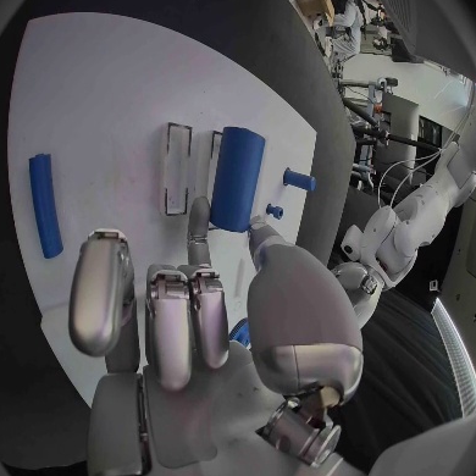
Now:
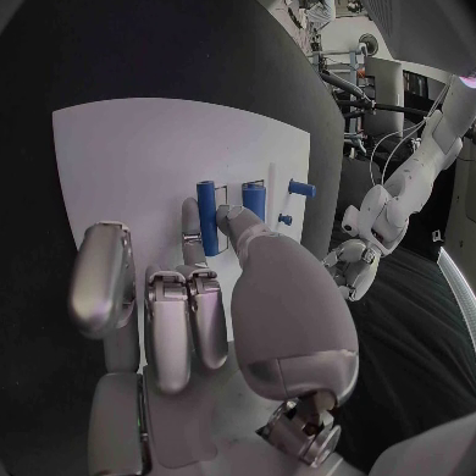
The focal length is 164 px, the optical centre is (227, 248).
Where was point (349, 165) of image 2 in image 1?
[355, 196]
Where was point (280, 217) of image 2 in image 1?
[268, 208]
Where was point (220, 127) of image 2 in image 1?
[198, 68]
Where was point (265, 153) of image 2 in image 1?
[257, 122]
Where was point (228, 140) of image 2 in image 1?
[207, 86]
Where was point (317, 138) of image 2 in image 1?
[325, 144]
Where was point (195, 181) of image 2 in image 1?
[153, 116]
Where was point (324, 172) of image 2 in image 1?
[328, 185]
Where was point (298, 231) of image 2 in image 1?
[291, 238]
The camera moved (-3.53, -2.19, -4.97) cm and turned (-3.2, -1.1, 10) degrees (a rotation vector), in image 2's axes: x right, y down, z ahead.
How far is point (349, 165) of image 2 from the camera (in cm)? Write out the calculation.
Match in image 1: (355, 196)
Lens distortion: too large to triangulate
Depth: about 108.4 cm
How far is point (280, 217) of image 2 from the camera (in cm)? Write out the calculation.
Match in image 1: (268, 208)
Lens distortion: too large to triangulate
Depth: about 25.1 cm
